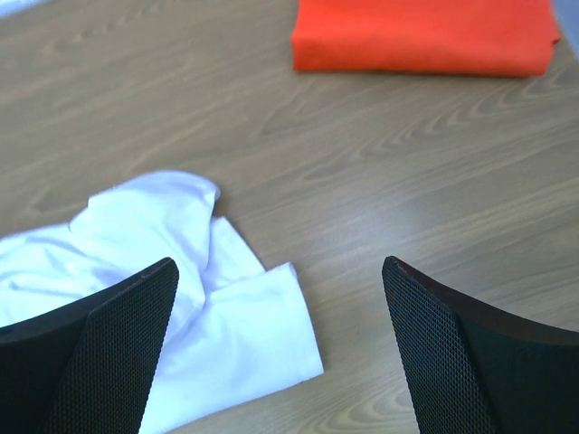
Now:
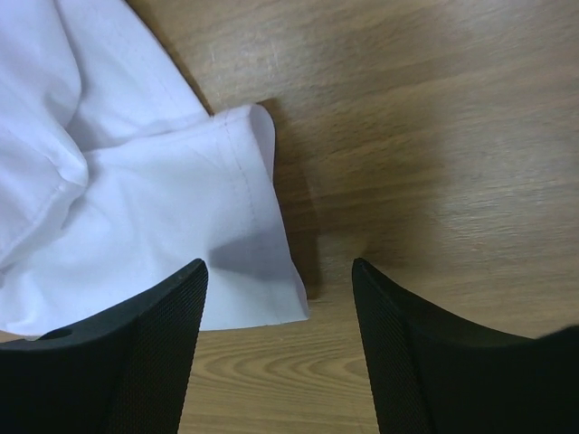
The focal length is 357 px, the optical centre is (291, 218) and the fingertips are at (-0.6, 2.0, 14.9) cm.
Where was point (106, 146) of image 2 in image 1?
[215, 290]
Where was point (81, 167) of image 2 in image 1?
[203, 300]
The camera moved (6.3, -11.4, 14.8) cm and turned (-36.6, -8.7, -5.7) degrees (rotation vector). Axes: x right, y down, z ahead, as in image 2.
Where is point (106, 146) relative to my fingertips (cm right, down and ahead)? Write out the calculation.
Same point in image 1: (215, 290)
Lens distortion: small
Without the rotation = (215, 290) rotated by (36.6, 8.7, 5.7) degrees = (273, 45)
Shift in x = 273 - 106 = 167 px
Pixels from centre = 273 - 291 = -18 px
Depth = (focal length · move right - pixels from centre · move ahead) / shift = (357 · 6.3 - (-18) · 14.8) / 167 = (2249.1 - (-266.4)) / 167 = 2515.5 / 167 = 15.1 cm
Right of the camera ≈ -8.0 cm
Down from the camera ≈ -3.1 cm
Offset = (right, down, depth) - fingertips = (-8.0, -3.1, 15.1) - (-0.6, 2.0, 14.9) = (-7.4, -5.1, 0.2) cm
Between the fingers? no
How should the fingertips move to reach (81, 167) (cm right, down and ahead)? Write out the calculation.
Same point in image 1: (203, 300)
Lens distortion: small
Without the rotation = (203, 300) rotated by (36.6, 8.7, 5.7) degrees = (261, 55)
Shift in x = 261 - 81 = 180 px
Pixels from centre = 261 - 291 = -30 px
Depth = (focal length · move right - pixels from centre · move ahead) / shift = (357 · 6.3 - (-30) · 14.8) / 180 = (2249.1 - (-444)) / 180 = 2693.1 / 180 = 15.0 cm
Right of the camera ≈ -9.0 cm
Down from the camera ≈ -2.2 cm
Offset = (right, down, depth) - fingertips = (-9.0, -2.2, 15.0) - (-0.6, 2.0, 14.9) = (-8.4, -4.2, 0.1) cm
Between the fingers? no
